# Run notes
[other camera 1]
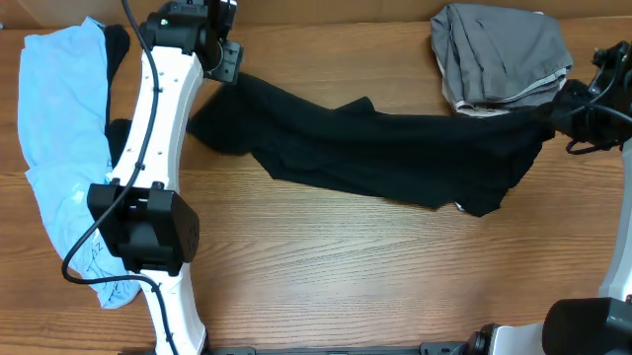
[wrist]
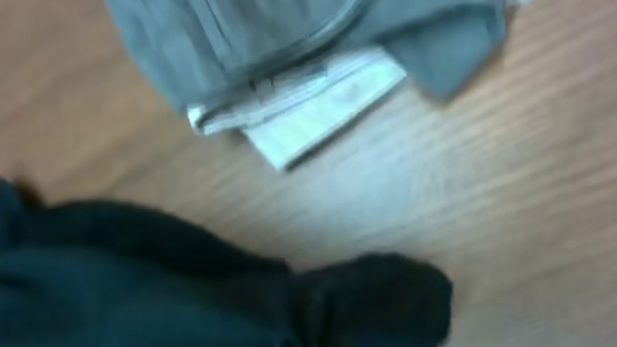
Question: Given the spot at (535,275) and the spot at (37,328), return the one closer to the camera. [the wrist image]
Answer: the spot at (535,275)

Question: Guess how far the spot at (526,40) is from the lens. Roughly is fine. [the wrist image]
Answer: 327 millimetres

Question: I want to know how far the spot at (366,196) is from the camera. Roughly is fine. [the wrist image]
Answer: 346 millimetres

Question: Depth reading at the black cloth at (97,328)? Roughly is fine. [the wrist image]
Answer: 377 millimetres

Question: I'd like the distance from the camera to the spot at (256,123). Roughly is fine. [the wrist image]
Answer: 330 millimetres

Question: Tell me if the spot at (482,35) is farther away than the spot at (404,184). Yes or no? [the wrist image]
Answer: no

